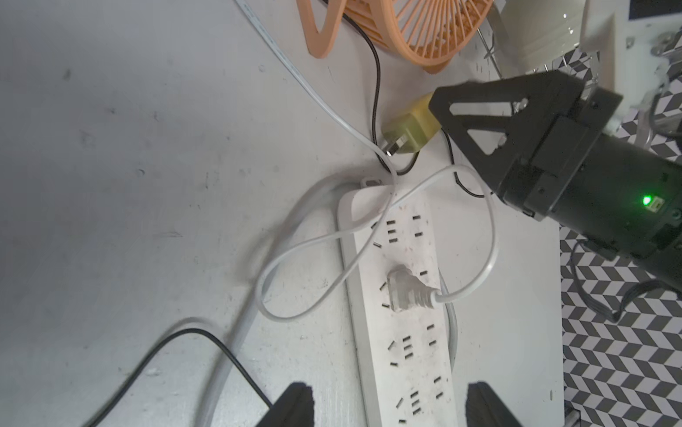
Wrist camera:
Give me the range from the camera to point (282, 315). Use a full sentence. Point (282, 315) has a depth from the camera of 0.206 m.
Give me the range from the camera to point (278, 59). Use a full sentence. Point (278, 59) has a depth from the camera of 0.221 m.
Give me the range from the camera to point (236, 245). Use a full sentence. Point (236, 245) has a depth from the camera of 0.192 m.
